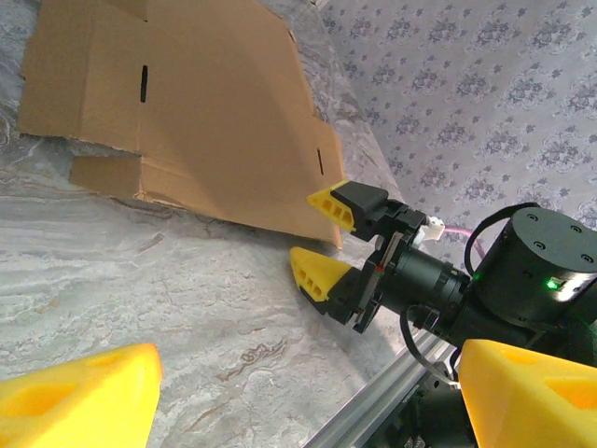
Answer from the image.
* **measured depth of pixel [447, 214] (inches):** 27.0
* **deeper object, pixel [260, 251] vs pixel [551, 37]:** pixel [551, 37]
* **pixel [416, 54] to pixel [111, 276] depth separation (inches):** 17.3
* **distance from camera to pixel [91, 162] (inches):** 10.4
